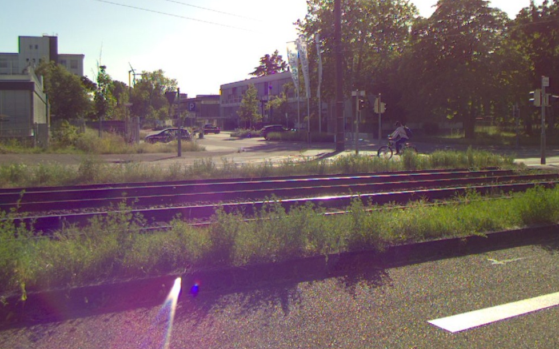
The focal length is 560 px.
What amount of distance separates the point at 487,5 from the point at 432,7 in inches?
182

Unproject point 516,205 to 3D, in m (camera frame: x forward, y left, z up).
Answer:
(7.98, -3.25, -0.39)

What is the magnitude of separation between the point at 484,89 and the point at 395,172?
3358cm

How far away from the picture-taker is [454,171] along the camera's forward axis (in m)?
17.0

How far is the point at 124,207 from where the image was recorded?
856 centimetres

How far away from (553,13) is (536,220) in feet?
142

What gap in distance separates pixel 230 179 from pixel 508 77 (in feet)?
129

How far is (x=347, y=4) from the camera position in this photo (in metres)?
61.0

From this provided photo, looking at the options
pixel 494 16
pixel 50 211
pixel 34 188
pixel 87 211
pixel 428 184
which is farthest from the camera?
pixel 494 16

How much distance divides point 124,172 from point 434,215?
7.88 metres

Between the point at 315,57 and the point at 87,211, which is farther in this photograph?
the point at 315,57

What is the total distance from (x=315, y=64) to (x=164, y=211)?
53517 mm

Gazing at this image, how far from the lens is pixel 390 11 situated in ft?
200

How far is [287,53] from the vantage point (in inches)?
2318

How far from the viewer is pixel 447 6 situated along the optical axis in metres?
48.0

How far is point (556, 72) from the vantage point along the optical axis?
4474 cm

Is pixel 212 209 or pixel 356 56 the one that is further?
pixel 356 56

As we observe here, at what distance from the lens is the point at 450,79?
45.8 meters

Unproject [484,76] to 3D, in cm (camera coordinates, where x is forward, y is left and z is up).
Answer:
(4795, -1732, 806)

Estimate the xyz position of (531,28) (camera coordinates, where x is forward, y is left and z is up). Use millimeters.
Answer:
(46658, -20811, 11622)

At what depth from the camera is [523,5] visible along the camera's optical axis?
47125 mm

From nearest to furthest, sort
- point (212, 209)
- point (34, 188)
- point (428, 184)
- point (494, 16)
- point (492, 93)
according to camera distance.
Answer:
1. point (212, 209)
2. point (34, 188)
3. point (428, 184)
4. point (492, 93)
5. point (494, 16)
